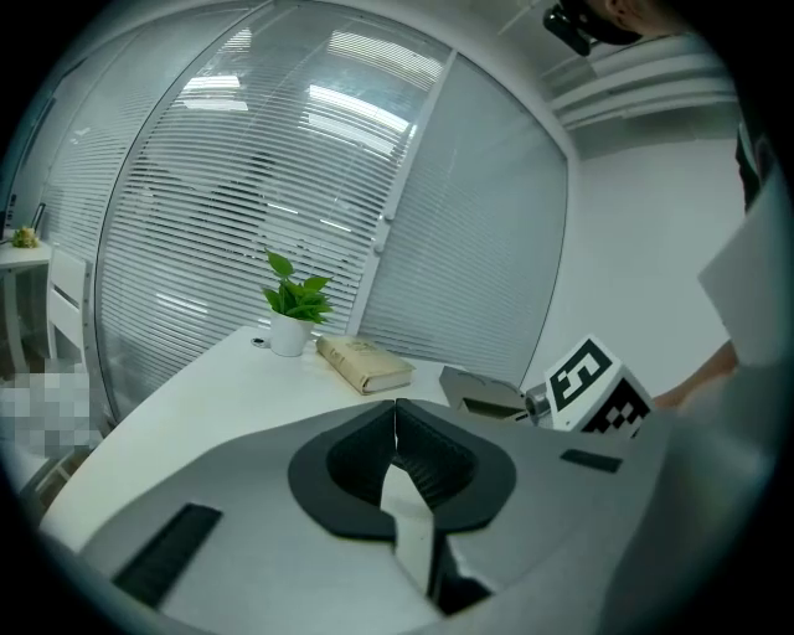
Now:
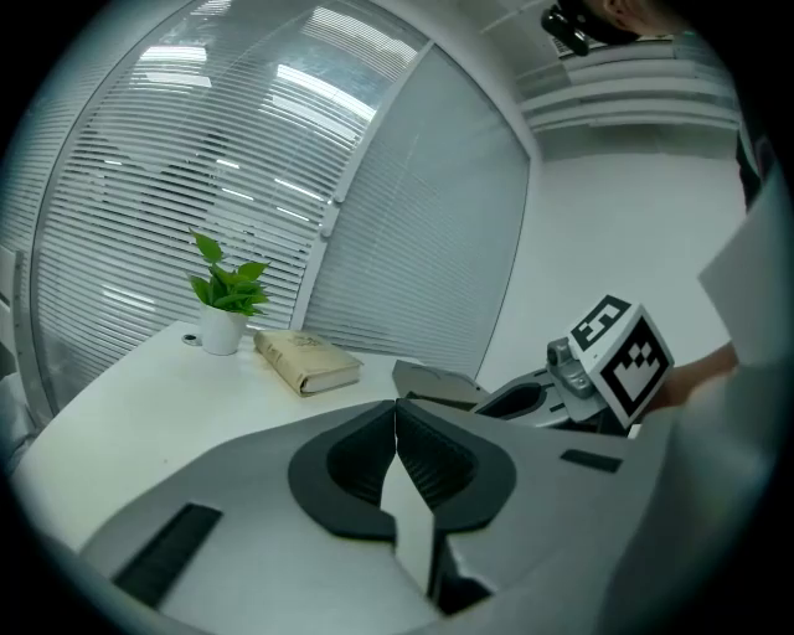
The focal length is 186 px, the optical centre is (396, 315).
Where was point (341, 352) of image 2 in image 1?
[395, 357]
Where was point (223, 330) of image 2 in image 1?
[292, 335]
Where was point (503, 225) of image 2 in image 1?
[545, 229]
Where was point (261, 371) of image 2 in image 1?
[323, 372]
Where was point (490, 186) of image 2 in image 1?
[530, 190]
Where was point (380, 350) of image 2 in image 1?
[429, 356]
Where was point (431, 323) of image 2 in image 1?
[476, 330]
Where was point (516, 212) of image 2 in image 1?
[558, 214]
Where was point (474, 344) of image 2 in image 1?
[519, 351]
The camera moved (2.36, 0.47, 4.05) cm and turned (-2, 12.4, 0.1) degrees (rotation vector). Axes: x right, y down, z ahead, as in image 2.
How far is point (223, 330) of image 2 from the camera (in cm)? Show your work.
Match in image 1: (292, 335)
Lens distortion: too large to triangulate
Depth ≈ 26.9 cm
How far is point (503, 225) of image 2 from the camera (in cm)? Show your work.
Match in image 1: (545, 229)
Lens distortion: too large to triangulate
Depth ≈ 94.3 cm
